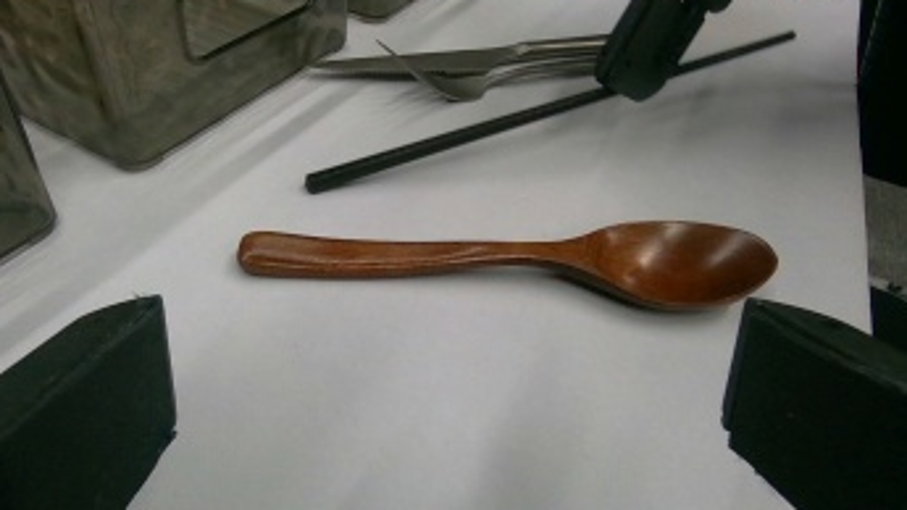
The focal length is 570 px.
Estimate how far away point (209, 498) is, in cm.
14.3
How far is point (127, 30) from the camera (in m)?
0.190
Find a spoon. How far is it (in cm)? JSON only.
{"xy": [674, 266], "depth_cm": 20.4}
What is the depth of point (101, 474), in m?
0.070
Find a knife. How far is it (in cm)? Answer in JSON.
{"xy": [464, 61], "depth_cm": 30.0}
